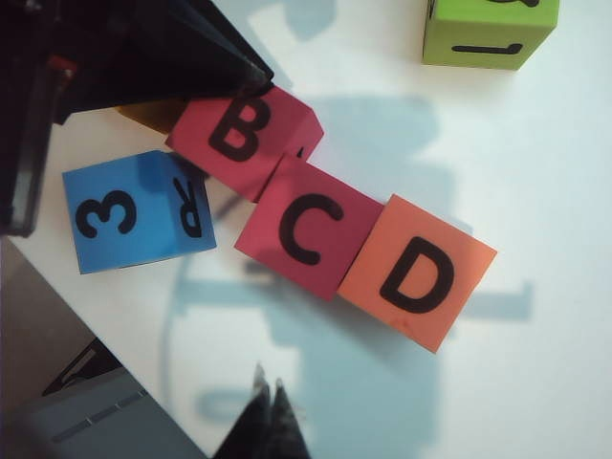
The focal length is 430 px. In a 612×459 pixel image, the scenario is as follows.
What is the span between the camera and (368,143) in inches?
9.43

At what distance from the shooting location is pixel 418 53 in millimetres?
236

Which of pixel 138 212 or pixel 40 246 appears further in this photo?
pixel 40 246

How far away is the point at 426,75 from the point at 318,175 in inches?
3.68

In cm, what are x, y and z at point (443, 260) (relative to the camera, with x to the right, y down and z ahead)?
(5.6, 1.4, 18.5)

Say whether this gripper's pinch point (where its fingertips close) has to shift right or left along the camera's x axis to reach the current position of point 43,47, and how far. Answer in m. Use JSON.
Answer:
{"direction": "left", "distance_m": 0.060}

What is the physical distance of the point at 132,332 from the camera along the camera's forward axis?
0.844 feet

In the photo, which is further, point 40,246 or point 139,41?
point 40,246

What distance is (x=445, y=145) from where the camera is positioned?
0.234 m

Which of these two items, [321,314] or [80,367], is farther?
[80,367]

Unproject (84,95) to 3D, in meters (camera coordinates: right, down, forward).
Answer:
(-0.081, -0.048, 0.156)

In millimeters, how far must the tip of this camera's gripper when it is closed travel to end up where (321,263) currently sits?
100

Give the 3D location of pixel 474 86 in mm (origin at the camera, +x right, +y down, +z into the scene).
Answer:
(87, -75, 232)

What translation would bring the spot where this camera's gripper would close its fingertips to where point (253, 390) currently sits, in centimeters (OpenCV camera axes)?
(-2.4, 5.5, 15.1)

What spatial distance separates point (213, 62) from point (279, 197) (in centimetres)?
6.3

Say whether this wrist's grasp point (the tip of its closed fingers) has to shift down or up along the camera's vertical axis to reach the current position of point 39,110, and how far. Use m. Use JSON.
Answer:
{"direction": "up", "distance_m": 0.069}

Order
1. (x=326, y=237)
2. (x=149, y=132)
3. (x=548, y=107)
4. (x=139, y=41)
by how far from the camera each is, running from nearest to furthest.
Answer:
(x=139, y=41) < (x=326, y=237) < (x=548, y=107) < (x=149, y=132)

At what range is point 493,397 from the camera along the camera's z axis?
0.229m

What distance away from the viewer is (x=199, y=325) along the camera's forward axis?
0.826 ft

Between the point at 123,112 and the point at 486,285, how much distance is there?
202mm

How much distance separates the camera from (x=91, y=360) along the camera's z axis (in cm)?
96.9

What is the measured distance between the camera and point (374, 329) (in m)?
0.238

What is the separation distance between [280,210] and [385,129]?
0.083 meters

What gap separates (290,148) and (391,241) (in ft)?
0.205

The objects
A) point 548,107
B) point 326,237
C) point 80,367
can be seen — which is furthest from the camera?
point 80,367

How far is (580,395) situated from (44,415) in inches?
21.48

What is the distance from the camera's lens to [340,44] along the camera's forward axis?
24.2 centimetres
